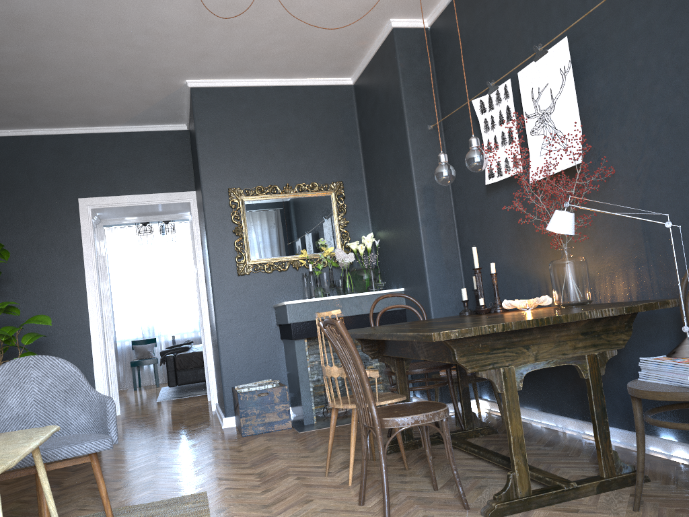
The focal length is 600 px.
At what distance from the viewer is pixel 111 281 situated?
1023 centimetres

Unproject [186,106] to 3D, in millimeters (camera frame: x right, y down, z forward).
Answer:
(-1521, -1554, 5751)

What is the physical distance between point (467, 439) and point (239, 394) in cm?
180

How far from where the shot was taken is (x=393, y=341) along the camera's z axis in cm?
319

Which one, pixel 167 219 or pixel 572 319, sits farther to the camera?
pixel 167 219

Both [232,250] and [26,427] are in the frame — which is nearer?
[26,427]

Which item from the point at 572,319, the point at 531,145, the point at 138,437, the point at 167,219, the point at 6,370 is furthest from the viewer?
the point at 167,219

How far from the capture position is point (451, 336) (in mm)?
2086

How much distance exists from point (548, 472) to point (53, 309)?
4.96 meters

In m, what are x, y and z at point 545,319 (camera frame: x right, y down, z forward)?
(0.74, 0.19, 2.19)

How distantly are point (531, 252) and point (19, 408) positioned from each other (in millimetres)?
2899

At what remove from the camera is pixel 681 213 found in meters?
2.53

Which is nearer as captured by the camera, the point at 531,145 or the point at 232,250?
the point at 531,145

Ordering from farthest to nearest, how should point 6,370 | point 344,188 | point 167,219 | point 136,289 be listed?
point 136,289 > point 167,219 > point 344,188 > point 6,370

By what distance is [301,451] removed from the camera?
3756 millimetres

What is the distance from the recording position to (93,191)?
6.00m

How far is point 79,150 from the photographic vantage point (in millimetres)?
6007

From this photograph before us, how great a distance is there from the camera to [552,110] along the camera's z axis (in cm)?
315

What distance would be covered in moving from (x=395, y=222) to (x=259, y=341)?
5.09 ft

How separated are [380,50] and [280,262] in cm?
197

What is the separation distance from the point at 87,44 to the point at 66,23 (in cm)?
32

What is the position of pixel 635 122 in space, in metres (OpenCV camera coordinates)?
(1.33, -0.67, 2.73)

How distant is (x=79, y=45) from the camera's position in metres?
4.36
